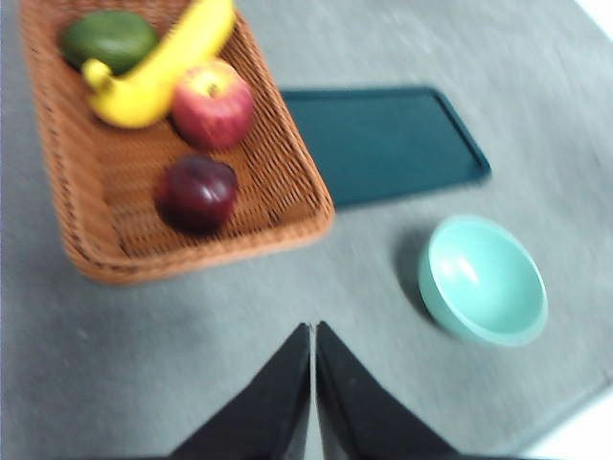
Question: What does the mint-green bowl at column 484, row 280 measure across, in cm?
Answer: ~12.0cm

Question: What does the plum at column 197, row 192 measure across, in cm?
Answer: ~5.9cm

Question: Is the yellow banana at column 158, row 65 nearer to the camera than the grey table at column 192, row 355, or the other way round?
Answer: The grey table

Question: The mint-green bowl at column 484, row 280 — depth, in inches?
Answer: ~17.8in

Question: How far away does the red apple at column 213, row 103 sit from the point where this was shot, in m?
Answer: ~0.357m

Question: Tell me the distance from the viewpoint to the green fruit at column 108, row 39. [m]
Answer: ~0.371m

